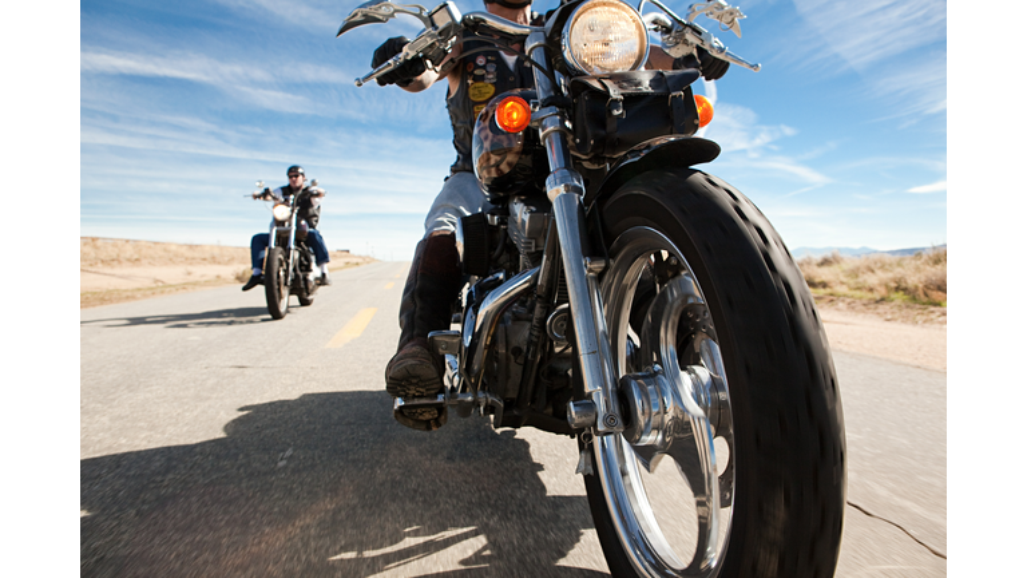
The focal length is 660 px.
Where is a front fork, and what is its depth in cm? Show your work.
Location: (574, 257)
Edge pixels: (538, 32), (606, 434)
Size in pixels = √((606 - 538)² + (434 - 32)²) = 408 px
Real size ≈ 68.6 cm
Depth = focal length · real size / size in pixels = 660 · 68.6 / 408 = 111.0 cm
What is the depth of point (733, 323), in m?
0.851
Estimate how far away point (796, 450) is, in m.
0.794
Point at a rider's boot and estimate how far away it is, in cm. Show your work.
Location: (416, 327)
Edge pixels: (411, 427), (439, 234)
Size in pixels = √((439 - 411)² + (427 - 234)²) = 195 px
Real size ≈ 51.6 cm
Depth = focal length · real size / size in pixels = 660 · 51.6 / 195 = 174.6 cm
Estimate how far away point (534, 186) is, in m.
1.469
